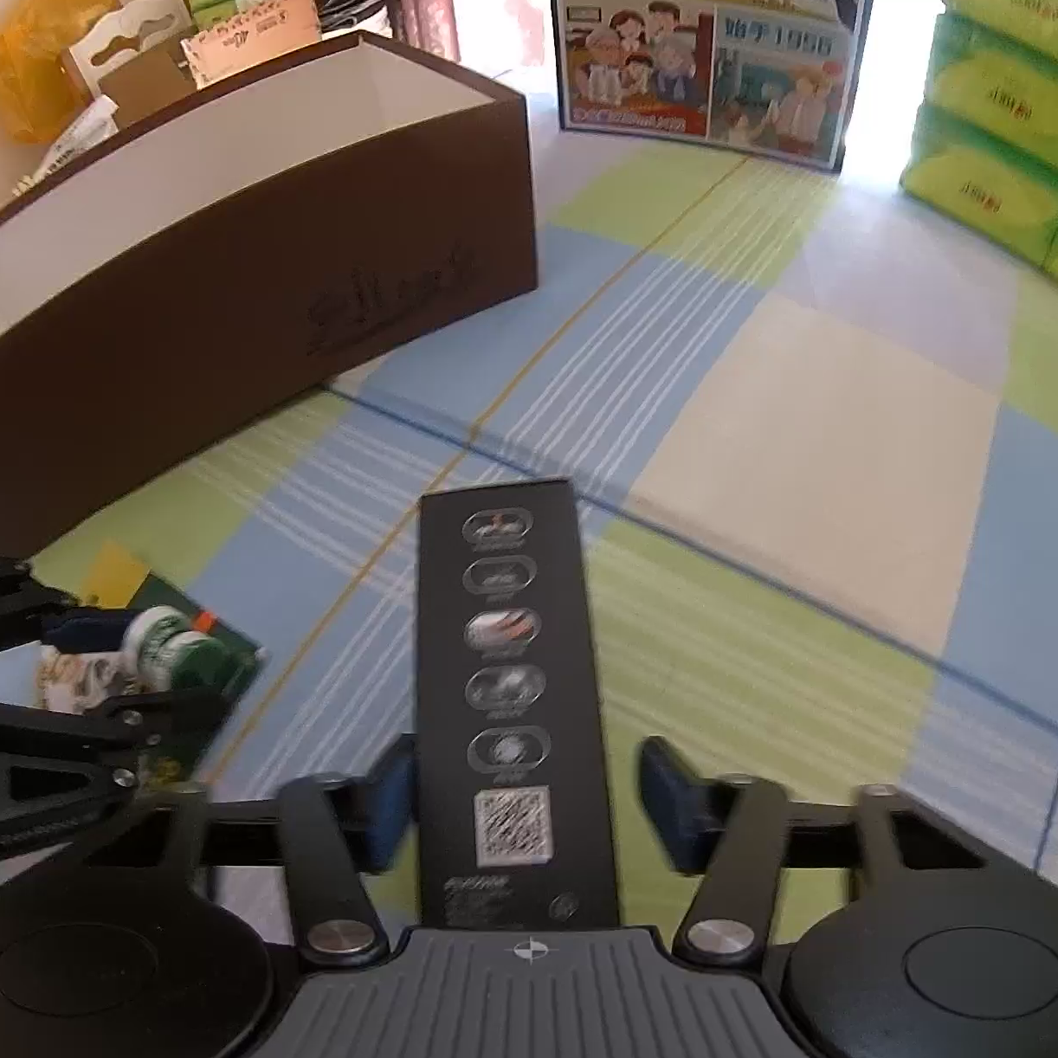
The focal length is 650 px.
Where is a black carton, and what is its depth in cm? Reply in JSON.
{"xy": [514, 834], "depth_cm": 10.8}
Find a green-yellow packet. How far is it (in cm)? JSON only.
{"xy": [966, 173], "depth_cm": 31.6}
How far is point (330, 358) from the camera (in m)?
0.298
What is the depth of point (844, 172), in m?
0.383
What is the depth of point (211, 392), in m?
0.274
